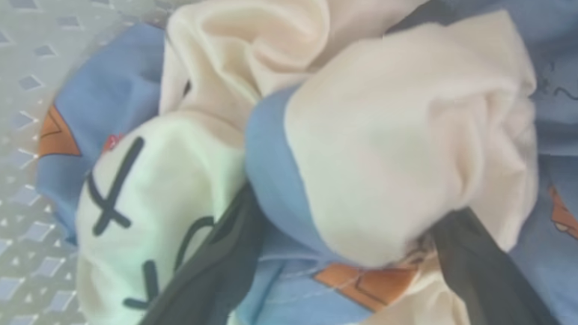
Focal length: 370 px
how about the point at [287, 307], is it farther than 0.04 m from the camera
Yes
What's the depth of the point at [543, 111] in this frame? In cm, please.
Around 9.2 cm.
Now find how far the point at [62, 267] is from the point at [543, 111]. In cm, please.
16.9 cm or so.
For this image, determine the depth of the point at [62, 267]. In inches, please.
Estimated at 5.8 in.
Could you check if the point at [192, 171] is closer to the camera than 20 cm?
Yes
